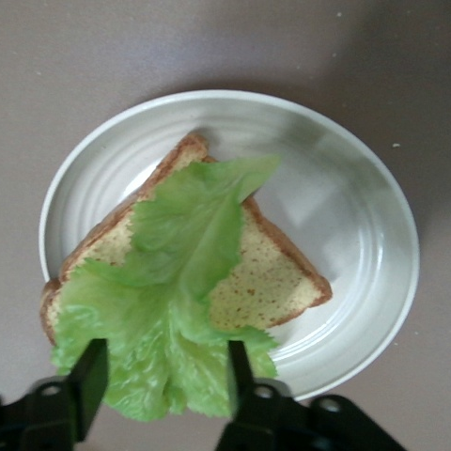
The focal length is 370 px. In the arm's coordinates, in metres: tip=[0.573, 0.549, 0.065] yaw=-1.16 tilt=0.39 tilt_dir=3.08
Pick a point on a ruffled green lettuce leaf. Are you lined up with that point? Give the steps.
Ruffled green lettuce leaf: at (146, 304)
Going straight down, the gripper lands at: (170, 355)
Gap right in the image ≈ -0.012 m
Gap up in the image ≈ 0.023 m
Image right, in the arm's axes = (cos(yaw), sin(yaw)) = (cos(-1.16), sin(-1.16)) = (0.399, -0.917)
Image up, in the arm's axes = (-sin(yaw), cos(yaw)) = (0.917, 0.399)
Move = gap right × image right + gap up × image up = -0.012 × (0.399, -0.917) + 0.023 × (0.917, 0.399) = (0.016, 0.020) m
Target = tip + move = (0.573, 0.549) + (0.016, 0.020) = (0.589, 0.569) m
Distance to move = √(0.016² + 0.020²) = 0.026 m
Lined up (within 0.02 m)? 0.026 ≥ 0.02, so no
